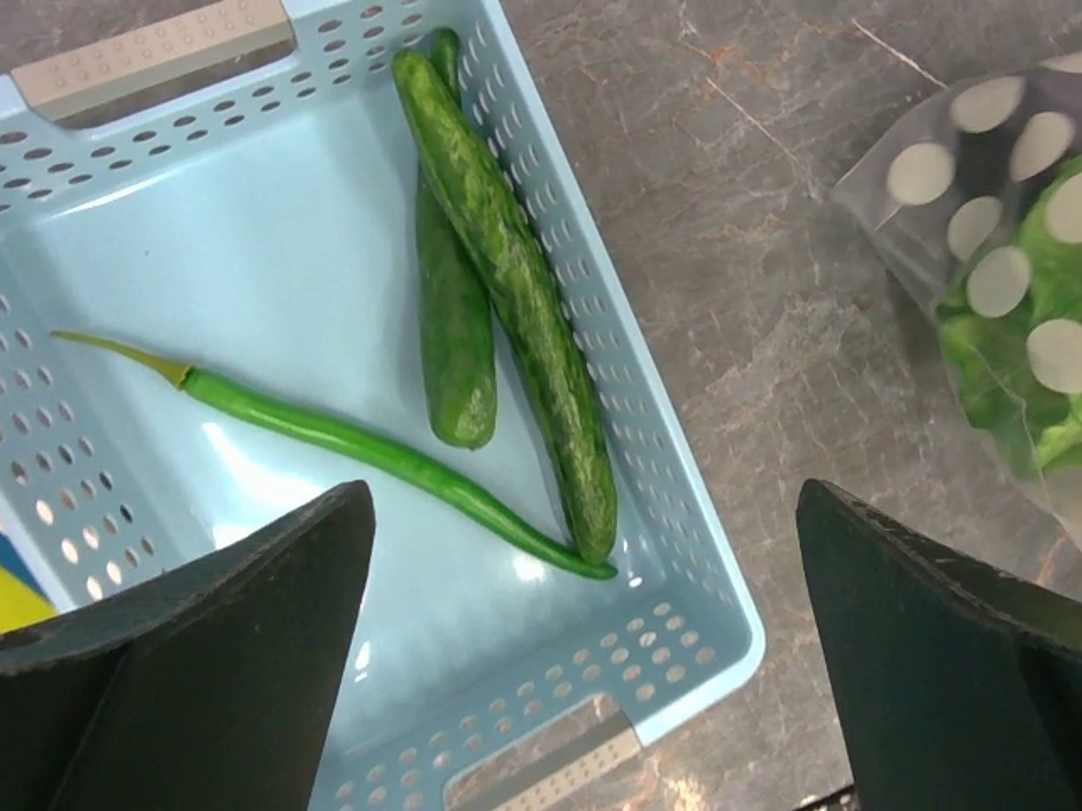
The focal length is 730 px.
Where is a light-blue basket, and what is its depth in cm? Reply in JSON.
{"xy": [191, 228], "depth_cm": 29.8}
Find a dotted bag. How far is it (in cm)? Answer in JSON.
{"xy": [1074, 198], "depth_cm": 27.8}
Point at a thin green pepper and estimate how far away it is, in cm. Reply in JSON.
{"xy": [252, 406], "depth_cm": 29.7}
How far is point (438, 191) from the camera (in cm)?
28.2
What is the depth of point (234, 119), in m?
0.281
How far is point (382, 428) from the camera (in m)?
0.326
